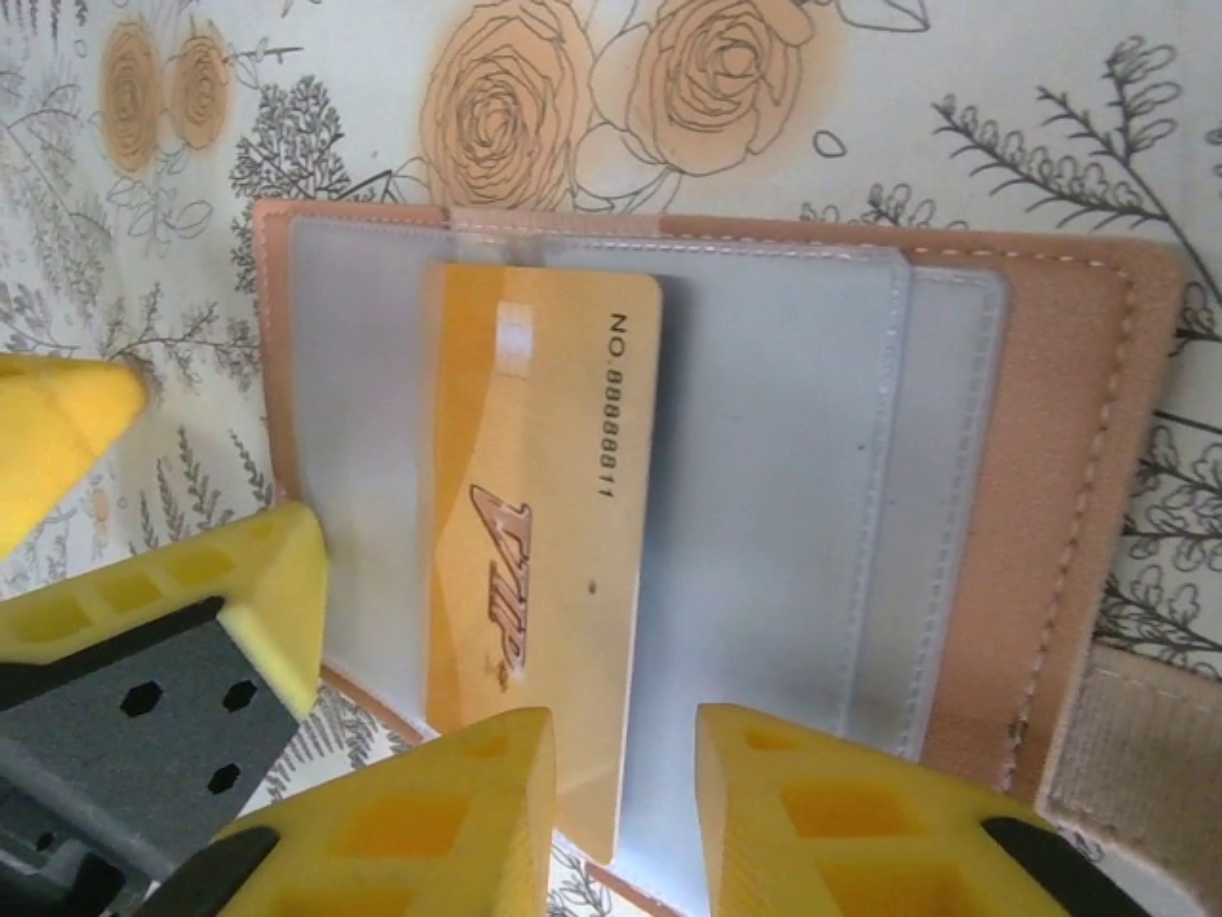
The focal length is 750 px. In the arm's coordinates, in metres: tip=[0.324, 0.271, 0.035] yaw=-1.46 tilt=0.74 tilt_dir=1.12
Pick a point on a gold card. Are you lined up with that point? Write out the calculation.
Gold card: pixel (545, 572)
Going straight down, the gripper lands at: (713, 688)
Gap right in the image ≈ -0.022 m
Gap up in the image ≈ 0.017 m
Image right, in the arm's axes = (cos(yaw), sin(yaw)) = (cos(-1.46), sin(-1.46)) = (0.111, -0.994)
Image up, in the arm's axes = (-sin(yaw), cos(yaw)) = (0.994, 0.111)
Move = gap right · image right + gap up · image up = -0.022 · (0.111, -0.994) + 0.017 · (0.994, 0.111) = (0.014, 0.024) m
New position = tip + move = (0.324, 0.271) + (0.014, 0.024) = (0.338, 0.295) m
Distance to move = √(0.014² + 0.024²) = 0.028 m
Lined up (within 0.02 m)? 0.028 ≥ 0.02, so no
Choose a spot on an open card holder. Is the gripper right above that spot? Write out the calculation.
Open card holder: pixel (1070, 476)
Going straight down, the gripper lands at: (713, 688)
Gap right in the image ≈ 0.045 m
Gap up in the image ≈ 0.034 m
Image right, in the arm's axes = (cos(yaw), sin(yaw)) = (cos(-1.46), sin(-1.46)) = (0.111, -0.994)
Image up, in the arm's axes = (-sin(yaw), cos(yaw)) = (0.994, 0.111)
Move = gap right · image right + gap up · image up = 0.045 · (0.111, -0.994) + 0.034 · (0.994, 0.111) = (0.039, -0.041) m
New position = tip + move = (0.324, 0.271) + (0.039, -0.041) = (0.363, 0.230) m
Distance to move = √(0.039² + (-0.041)²) = 0.057 m
Lined up (within 0.02 m)? 0.057 ≥ 0.02, so no
